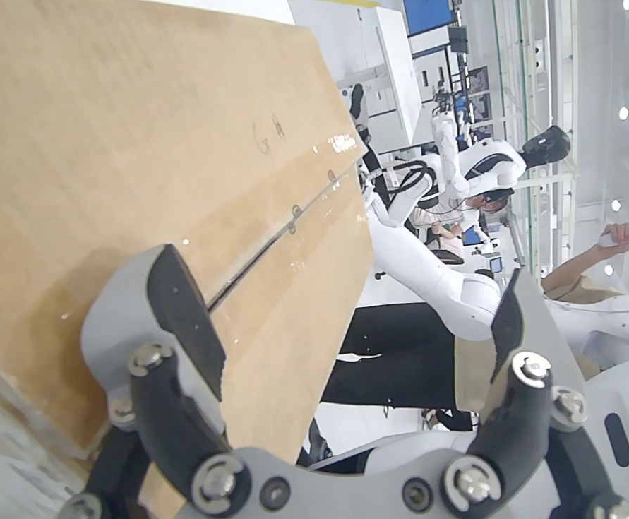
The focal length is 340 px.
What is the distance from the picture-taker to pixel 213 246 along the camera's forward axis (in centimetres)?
15.0

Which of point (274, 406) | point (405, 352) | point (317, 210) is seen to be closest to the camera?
point (274, 406)

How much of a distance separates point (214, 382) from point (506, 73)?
6975 millimetres

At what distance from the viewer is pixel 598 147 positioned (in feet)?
16.505

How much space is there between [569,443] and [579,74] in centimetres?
684.0

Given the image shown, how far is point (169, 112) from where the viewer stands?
138 millimetres

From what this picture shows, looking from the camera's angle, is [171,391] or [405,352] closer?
[171,391]

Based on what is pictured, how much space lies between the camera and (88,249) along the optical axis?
105mm

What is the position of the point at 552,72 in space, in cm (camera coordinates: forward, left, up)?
(496.4, -383.8, 305.1)

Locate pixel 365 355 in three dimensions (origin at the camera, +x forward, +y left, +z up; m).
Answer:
(1.312, -0.201, -0.377)

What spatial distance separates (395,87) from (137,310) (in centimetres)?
164.0

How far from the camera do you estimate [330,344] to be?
0.251 metres

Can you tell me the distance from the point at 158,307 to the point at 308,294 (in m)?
0.140

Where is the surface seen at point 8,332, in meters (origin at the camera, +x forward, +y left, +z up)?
(0.085, 0.074, -0.018)

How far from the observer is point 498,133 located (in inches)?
221.96

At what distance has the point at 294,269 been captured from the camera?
0.684 feet

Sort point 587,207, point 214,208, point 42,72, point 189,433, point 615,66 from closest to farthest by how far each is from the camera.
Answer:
point 189,433
point 42,72
point 214,208
point 615,66
point 587,207

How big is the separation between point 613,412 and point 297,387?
466 millimetres

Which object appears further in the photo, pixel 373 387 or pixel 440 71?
pixel 440 71

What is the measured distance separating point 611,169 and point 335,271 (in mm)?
7076

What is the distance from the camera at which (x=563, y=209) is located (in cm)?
542.6

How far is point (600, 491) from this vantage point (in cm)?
6.0

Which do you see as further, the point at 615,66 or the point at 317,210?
the point at 615,66
